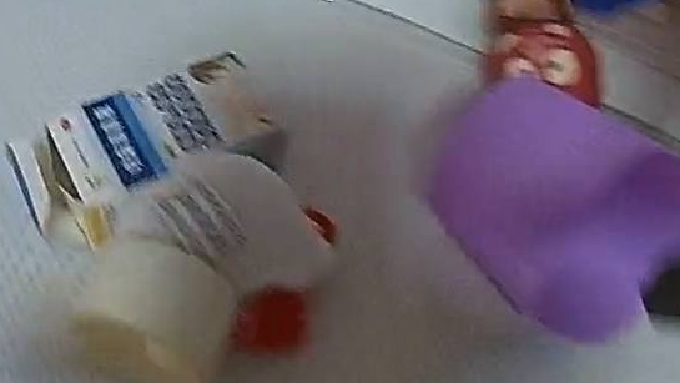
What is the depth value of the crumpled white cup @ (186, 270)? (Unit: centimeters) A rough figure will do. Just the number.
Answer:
20
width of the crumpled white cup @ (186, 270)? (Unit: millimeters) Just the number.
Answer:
43
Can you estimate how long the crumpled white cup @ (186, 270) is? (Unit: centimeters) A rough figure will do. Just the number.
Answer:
8
